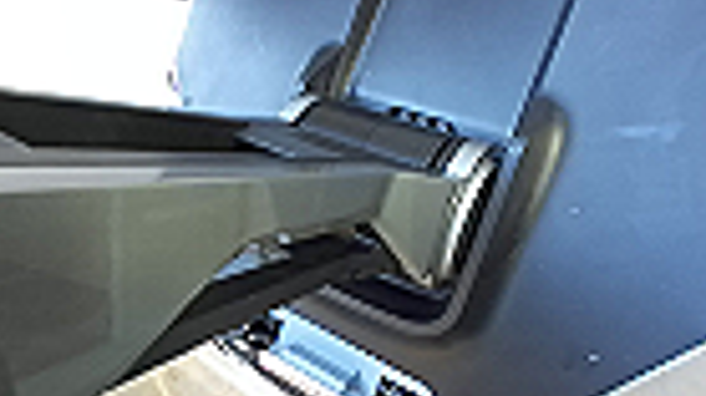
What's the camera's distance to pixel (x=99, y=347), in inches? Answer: 4.8
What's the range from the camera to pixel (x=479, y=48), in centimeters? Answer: 42.9
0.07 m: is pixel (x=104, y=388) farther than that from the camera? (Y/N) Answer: Y
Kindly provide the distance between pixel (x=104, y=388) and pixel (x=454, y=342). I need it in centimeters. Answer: 33.2
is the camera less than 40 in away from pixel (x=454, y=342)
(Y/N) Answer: Y
